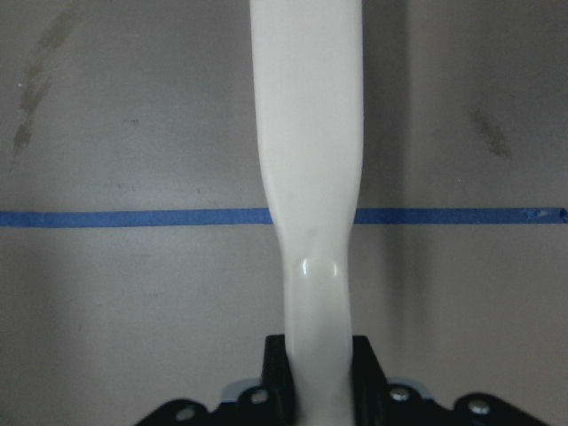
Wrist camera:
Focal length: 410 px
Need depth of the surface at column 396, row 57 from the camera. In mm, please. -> Around 235 mm.
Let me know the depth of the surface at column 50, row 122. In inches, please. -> 9.7 in, roughly.
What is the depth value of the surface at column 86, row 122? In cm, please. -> Its depth is about 24.6 cm.
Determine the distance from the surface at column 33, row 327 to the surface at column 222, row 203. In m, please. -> It comes to 0.156 m.
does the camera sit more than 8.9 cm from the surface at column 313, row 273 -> Yes
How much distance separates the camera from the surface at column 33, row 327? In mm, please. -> Depth: 276 mm.
